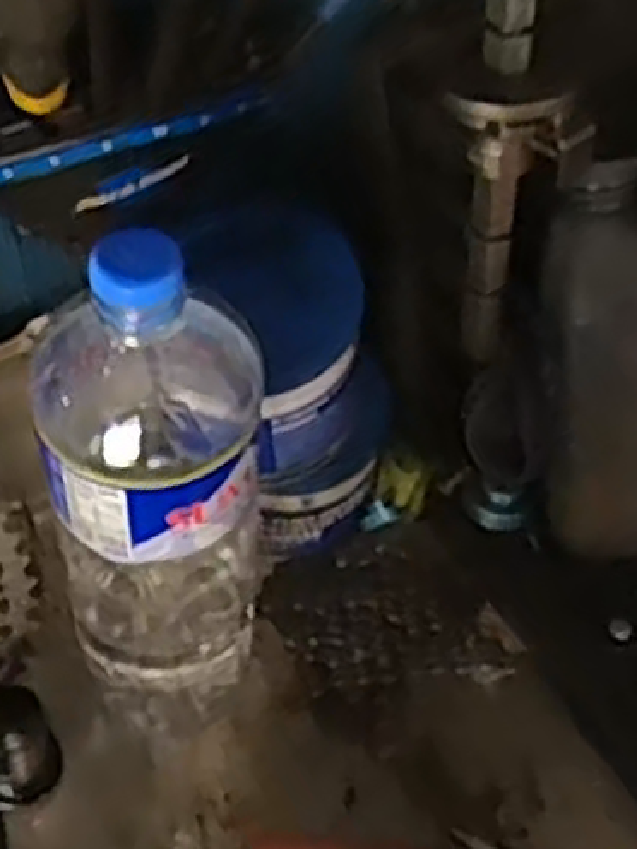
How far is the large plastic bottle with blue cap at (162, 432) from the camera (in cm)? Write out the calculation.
Opposite edges: (147, 228), (147, 691)
Actual span ≈ 19.7 cm
Span in the image = 691 - 228 = 463 px
Focal length ≈ 1260 px
Depth = focal length * actual span / span in the image = 1260 * 19.7 / 463 = 53.6 cm
